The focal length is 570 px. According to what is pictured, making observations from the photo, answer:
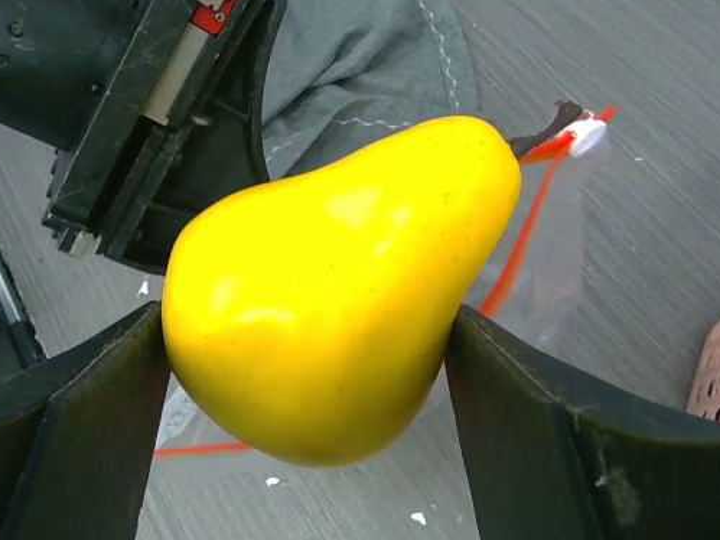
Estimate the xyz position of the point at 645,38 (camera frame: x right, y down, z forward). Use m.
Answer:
(0.244, -0.198, 0.494)

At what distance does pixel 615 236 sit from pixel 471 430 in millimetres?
367

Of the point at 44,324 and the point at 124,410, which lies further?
the point at 44,324

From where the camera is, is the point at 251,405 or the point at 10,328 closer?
the point at 251,405

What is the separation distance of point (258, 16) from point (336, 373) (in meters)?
0.109

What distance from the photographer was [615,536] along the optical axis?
0.070 m

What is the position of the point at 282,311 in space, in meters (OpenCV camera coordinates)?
(-0.016, 0.008, 0.116)

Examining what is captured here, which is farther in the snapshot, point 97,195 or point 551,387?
point 97,195

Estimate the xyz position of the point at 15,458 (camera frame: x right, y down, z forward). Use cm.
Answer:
(-4.4, 2.4, 7.0)

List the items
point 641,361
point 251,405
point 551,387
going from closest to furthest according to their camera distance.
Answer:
point 551,387, point 251,405, point 641,361

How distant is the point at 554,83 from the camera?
48.9cm

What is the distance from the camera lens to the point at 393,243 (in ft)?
0.408

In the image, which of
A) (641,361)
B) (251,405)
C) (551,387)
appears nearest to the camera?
(551,387)

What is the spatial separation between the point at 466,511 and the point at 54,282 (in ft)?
1.259

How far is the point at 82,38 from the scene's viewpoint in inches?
5.75

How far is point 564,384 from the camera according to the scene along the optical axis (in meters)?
0.094

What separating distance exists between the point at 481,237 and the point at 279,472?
13.13 inches

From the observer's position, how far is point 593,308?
0.431 metres

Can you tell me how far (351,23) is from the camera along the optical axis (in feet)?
1.626

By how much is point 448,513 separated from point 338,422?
1.033ft

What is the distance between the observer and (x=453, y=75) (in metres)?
0.496

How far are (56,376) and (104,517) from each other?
1.15 inches

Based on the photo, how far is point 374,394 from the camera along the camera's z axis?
0.409ft
